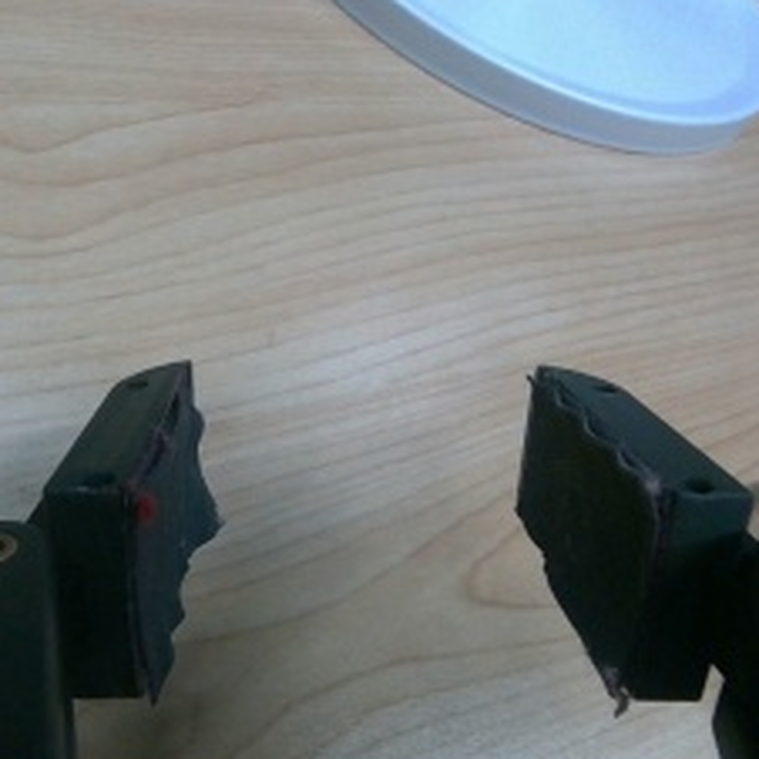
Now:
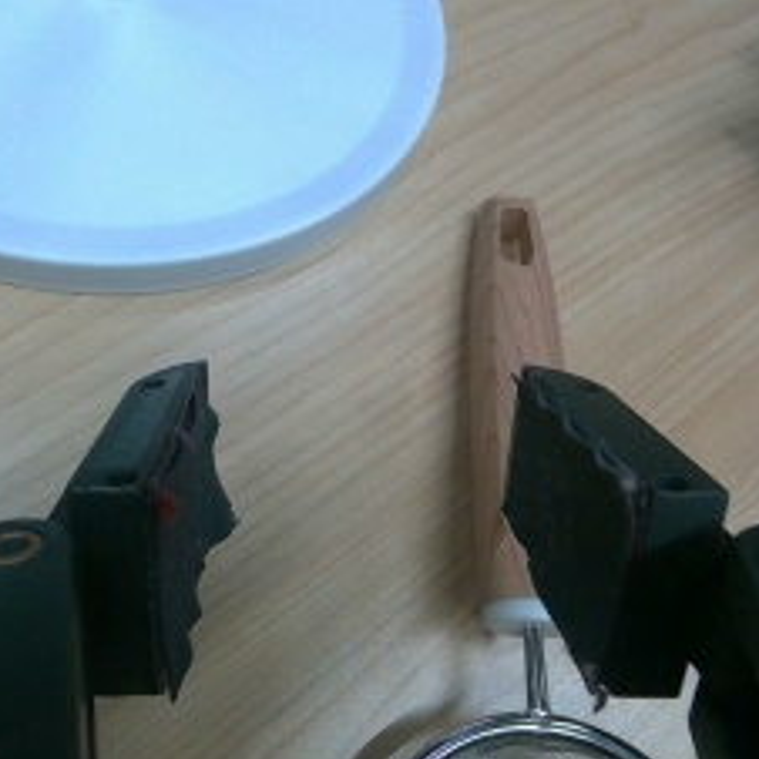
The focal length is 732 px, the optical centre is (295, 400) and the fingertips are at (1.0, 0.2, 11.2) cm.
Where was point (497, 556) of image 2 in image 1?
out of view
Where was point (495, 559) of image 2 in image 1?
out of view
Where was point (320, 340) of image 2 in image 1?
[686, 212]
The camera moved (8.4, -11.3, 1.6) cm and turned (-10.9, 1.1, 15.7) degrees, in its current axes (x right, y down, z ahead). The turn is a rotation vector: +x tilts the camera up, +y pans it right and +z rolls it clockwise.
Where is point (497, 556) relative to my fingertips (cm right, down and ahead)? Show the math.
Same point in image 1: out of view, so can't triangulate
Estimated depth ≈ 15.4 cm
Right of the camera = (x - centre x) × depth / focal length = (497 - 295) × 15.4 / 732 = 4.2 cm
Down from the camera = (y - centre y) × depth / focal length = (556 - 400) × 15.4 / 732 = 3.3 cm
From the fingertips = (right, down, depth) - fingertips = (4.2, 3.3, 15.4) - (1.0, 0.2, 11.2) = (3.2, 3.1, 4.2) cm
Between the fingers? no
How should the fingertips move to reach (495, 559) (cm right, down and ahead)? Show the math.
Same point in image 1: out of view, so can't triangulate
Estimated depth ≈ 15.4 cm
Right of the camera = (x - centre x) × depth / focal length = (495 - 295) × 15.4 / 732 = 4.2 cm
Down from the camera = (y - centre y) × depth / focal length = (559 - 400) × 15.4 / 732 = 3.3 cm
From the fingertips = (right, down, depth) - fingertips = (4.2, 3.3, 15.4) - (1.0, 0.2, 11.2) = (3.2, 3.1, 4.2) cm
Between the fingers? no
